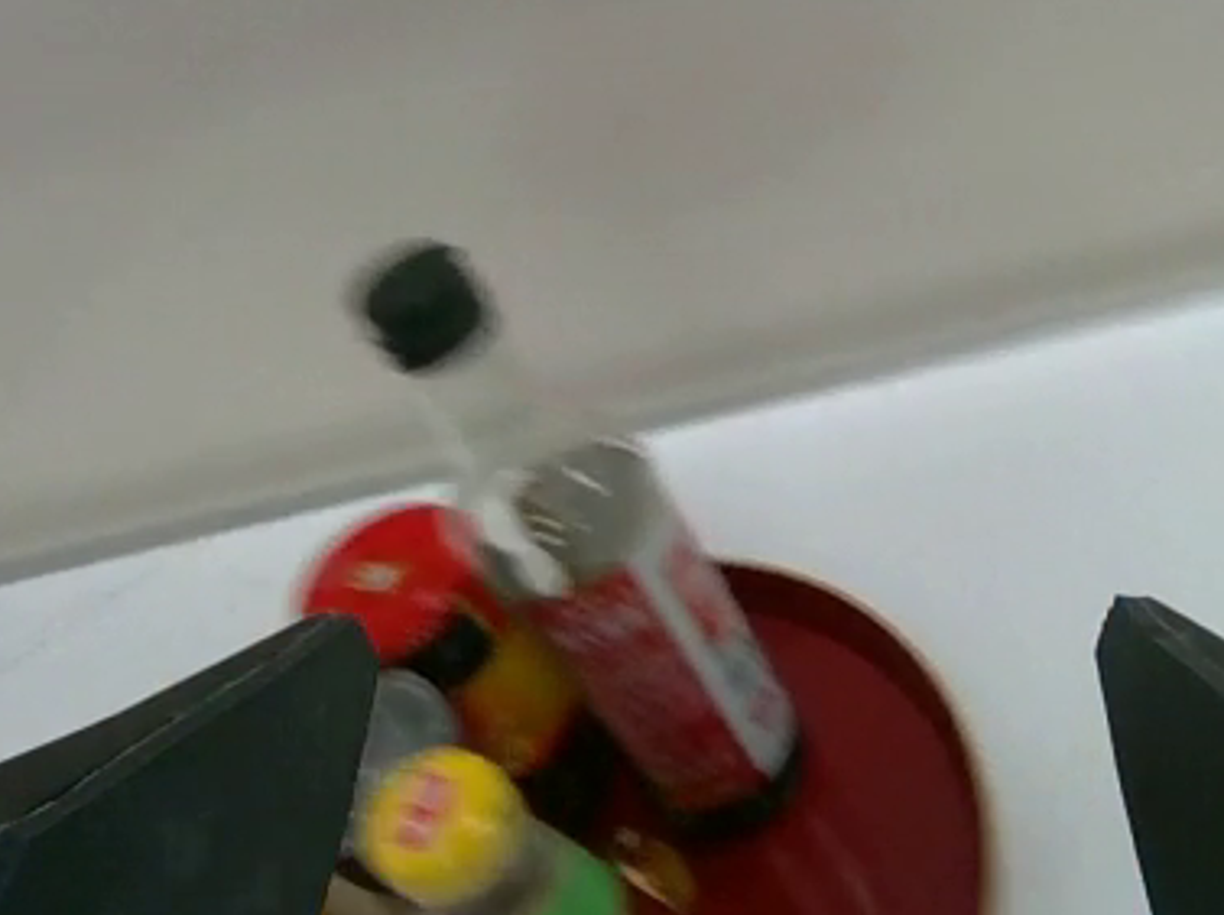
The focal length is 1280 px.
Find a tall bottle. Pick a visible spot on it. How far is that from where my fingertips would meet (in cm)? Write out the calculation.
Where the fingertips would meet: pixel (732, 634), depth ≈ 14.9 cm
Tall bottle: pixel (592, 553), depth ≈ 37.1 cm
Ahead = object depth - fingertip depth = 37.1 - 14.9 = 22.2 cm
Right of the fingertips ≈ -4.8 cm
Down from the fingertips ≈ 0.5 cm
Distance = √(ahead² + right² + down²) = √(22.2² + (-4.8)² + 0.5²) = 22.7 cm
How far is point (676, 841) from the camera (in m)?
0.478
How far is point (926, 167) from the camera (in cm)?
58.0
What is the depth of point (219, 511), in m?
0.737
